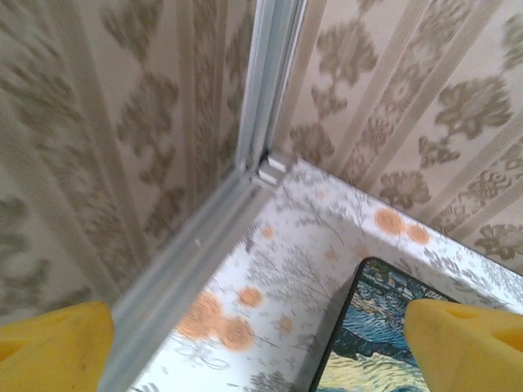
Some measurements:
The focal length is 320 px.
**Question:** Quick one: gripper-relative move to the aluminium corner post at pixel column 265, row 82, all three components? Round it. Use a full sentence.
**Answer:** In gripper coordinates, the offset from the fingertips to the aluminium corner post at pixel column 265, row 82 is 0.00 metres left, 0.03 metres up and 0.33 metres forward.

